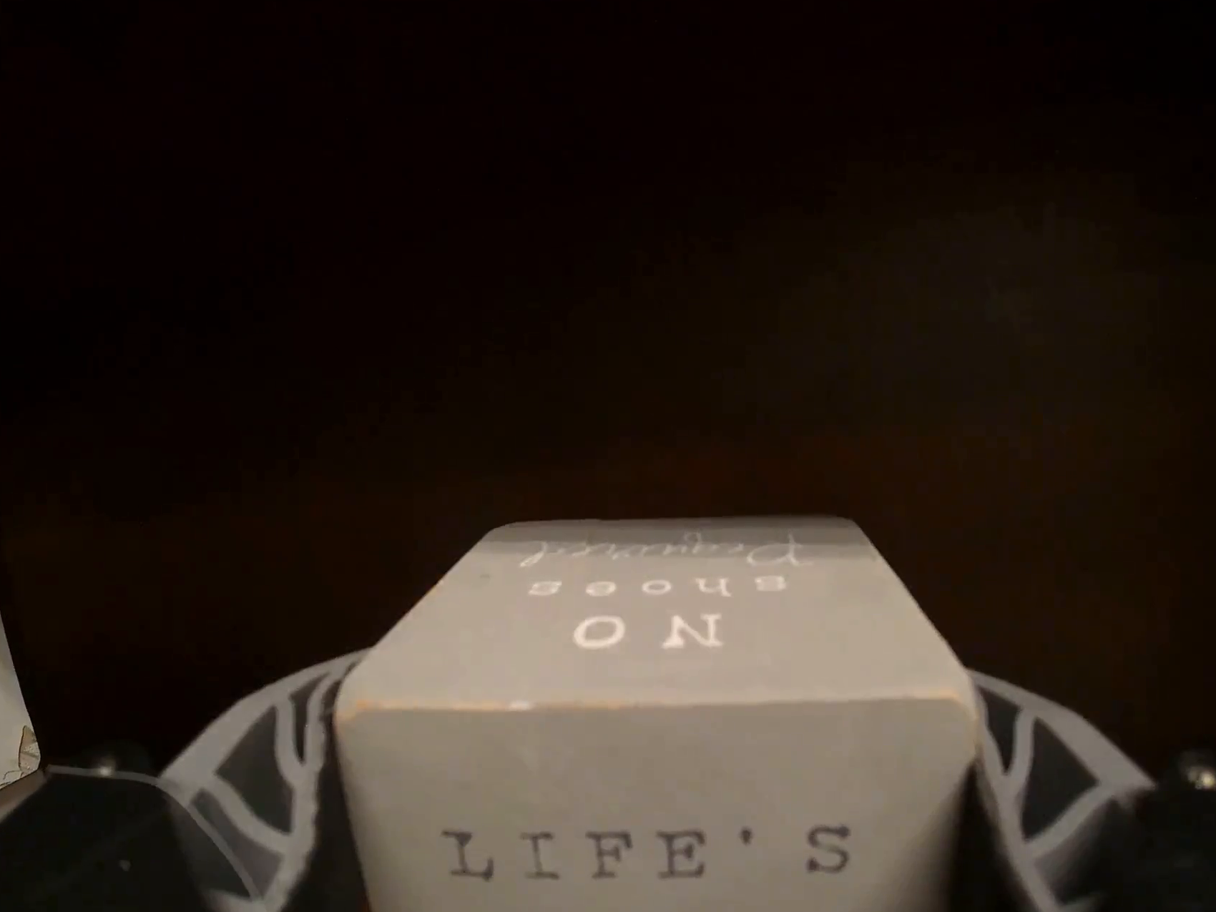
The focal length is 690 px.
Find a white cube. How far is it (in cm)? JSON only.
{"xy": [655, 765], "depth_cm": 7.4}
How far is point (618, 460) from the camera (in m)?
0.334
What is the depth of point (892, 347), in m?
0.294
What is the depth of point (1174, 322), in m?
0.263
